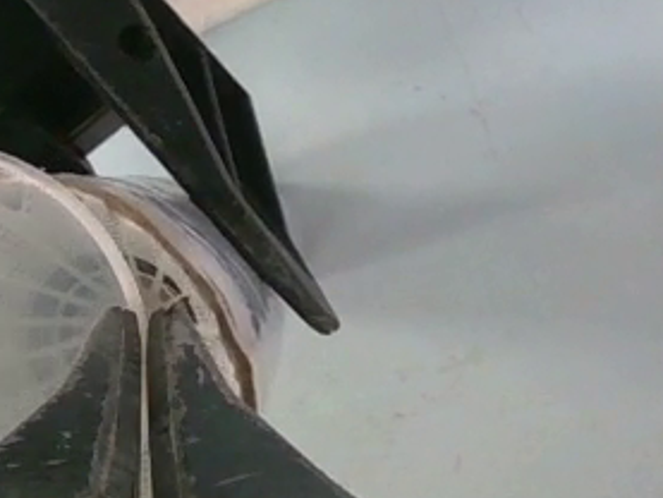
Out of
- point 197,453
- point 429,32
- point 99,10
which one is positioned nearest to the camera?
point 197,453

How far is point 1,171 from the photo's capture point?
147 mm

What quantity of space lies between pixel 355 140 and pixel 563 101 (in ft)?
0.410

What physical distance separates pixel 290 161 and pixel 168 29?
325mm

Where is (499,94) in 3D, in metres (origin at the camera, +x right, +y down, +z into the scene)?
(0.092, -0.089, 0.609)

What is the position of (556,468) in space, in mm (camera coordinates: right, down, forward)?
(112, 112, 565)

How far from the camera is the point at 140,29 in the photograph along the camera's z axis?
22.4cm

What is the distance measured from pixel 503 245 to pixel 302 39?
0.160m

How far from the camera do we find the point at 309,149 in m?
0.576

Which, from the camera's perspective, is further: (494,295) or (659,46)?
(659,46)

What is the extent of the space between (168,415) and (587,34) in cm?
57.3

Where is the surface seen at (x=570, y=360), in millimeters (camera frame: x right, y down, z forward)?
(123, 58, 581)

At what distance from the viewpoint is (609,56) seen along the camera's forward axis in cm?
63.1

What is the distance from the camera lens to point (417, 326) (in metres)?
0.566

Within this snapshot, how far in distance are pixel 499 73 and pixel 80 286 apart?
0.491m

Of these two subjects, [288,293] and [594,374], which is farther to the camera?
[594,374]

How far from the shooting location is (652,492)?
0.573 m

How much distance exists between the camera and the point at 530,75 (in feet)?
2.022

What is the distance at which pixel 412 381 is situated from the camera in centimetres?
55.8

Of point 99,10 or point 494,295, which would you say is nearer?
point 99,10

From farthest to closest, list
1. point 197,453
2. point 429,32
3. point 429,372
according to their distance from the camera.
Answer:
point 429,32
point 429,372
point 197,453

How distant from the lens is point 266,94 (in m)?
0.578

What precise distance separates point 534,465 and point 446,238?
12.6 cm
